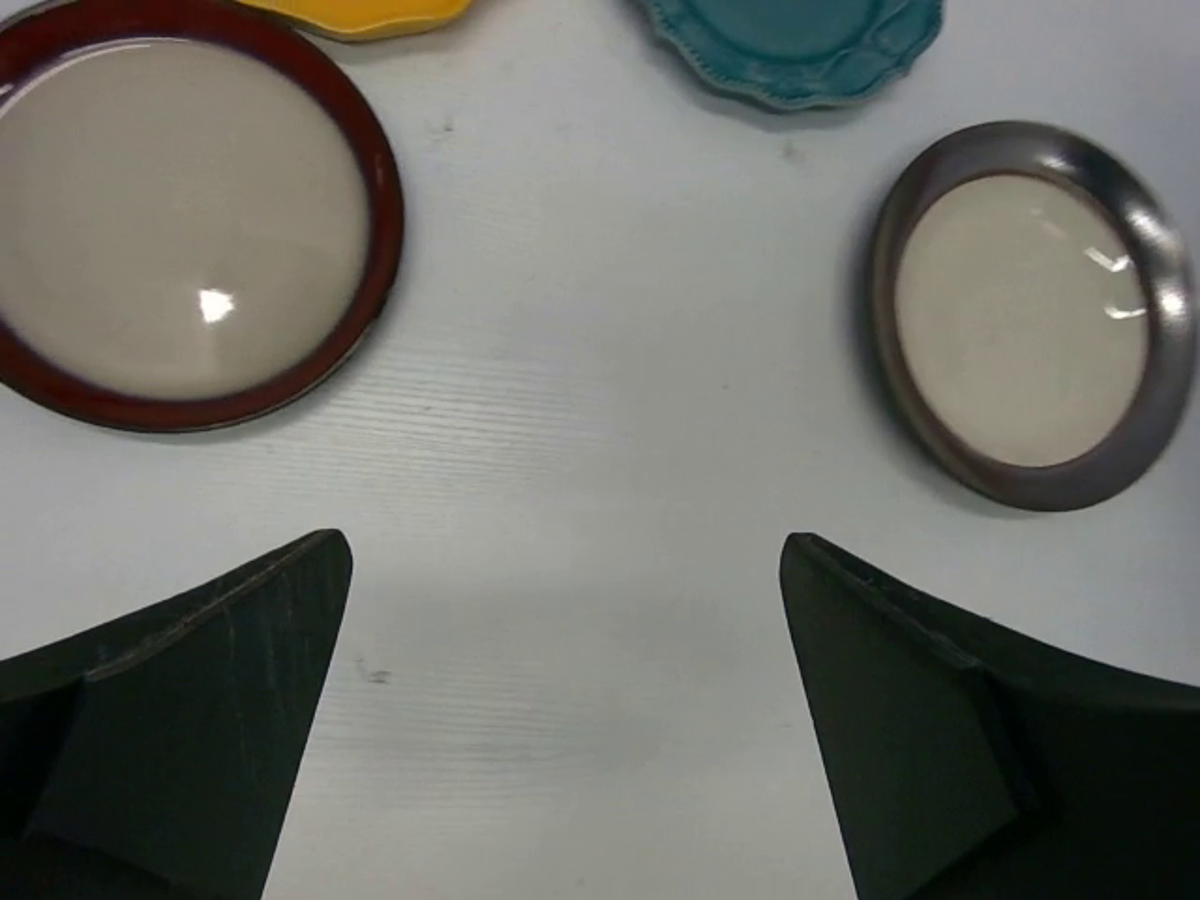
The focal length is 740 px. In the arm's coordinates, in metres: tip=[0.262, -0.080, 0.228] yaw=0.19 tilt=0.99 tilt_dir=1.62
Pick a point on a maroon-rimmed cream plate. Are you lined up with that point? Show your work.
Maroon-rimmed cream plate: at (201, 205)
Going straight down, the gripper lands at: (484, 536)
Offset right in the picture ≈ -0.134 m
Offset up in the picture ≈ 0.151 m
Picture right, in the arm's axes = (cos(yaw), sin(yaw)) = (cos(0.19), sin(0.19)) = (0.982, 0.189)
Picture up, in the arm's axes = (-sin(yaw), cos(yaw)) = (-0.189, 0.982)
Move = offset right × picture right + offset up × picture up = -0.134 × (0.982, 0.189) + 0.151 × (-0.189, 0.982) = (-0.160, 0.123) m
Goal = tip + move = (0.262, -0.080) + (-0.160, 0.123) = (0.102, 0.043) m
Length of the move = √((-0.160)² + 0.123²) = 0.202 m
Lined up (within 0.02 m)? 0.202 ≥ 0.02, so no
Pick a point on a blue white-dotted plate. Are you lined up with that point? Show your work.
Blue white-dotted plate: at (790, 55)
Going straight down, the gripper lands at: (484, 536)
Offset right in the picture ≈ 0.162 m
Offset up in the picture ≈ 0.268 m
Picture right, in the arm's axes = (cos(yaw), sin(yaw)) = (cos(0.19), sin(0.19)) = (0.982, 0.189)
Picture up, in the arm's axes = (-sin(yaw), cos(yaw)) = (-0.189, 0.982)
Move = offset right × picture right + offset up × picture up = 0.162 × (0.982, 0.189) + 0.268 × (-0.189, 0.982) = (0.108, 0.294) m
Goal = tip + move = (0.262, -0.080) + (0.108, 0.294) = (0.370, 0.214) m
Length of the move = √(0.108² + 0.294²) = 0.313 m
Lined up (within 0.02 m)? 0.313 ≥ 0.02, so no
